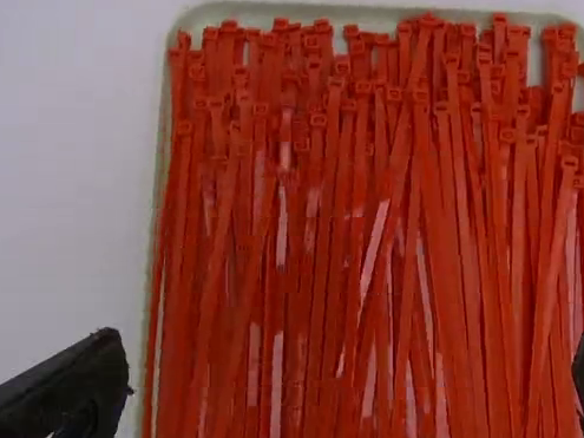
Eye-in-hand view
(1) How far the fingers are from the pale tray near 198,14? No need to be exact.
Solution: approx. 246 millimetres
